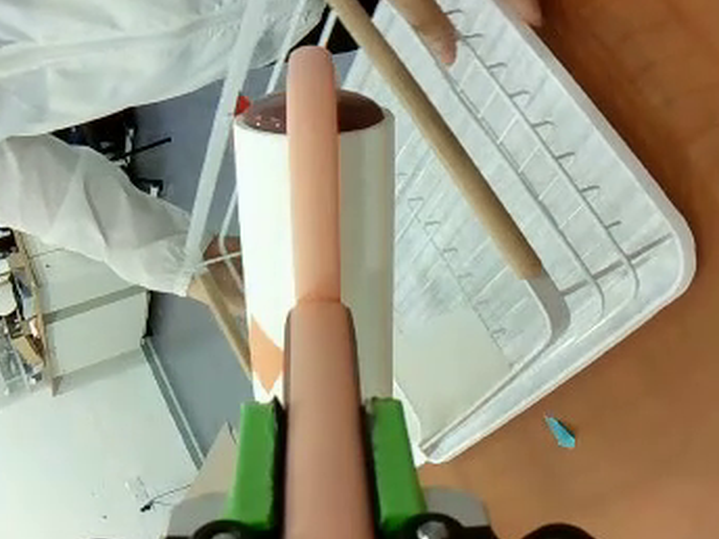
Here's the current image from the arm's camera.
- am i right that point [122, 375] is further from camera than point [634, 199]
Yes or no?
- Yes.
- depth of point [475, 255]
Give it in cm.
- 60.0 cm.
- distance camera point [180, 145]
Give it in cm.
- 378.5 cm.
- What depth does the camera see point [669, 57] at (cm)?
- 41.1 cm.
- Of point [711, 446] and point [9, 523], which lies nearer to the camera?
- Point [711, 446].
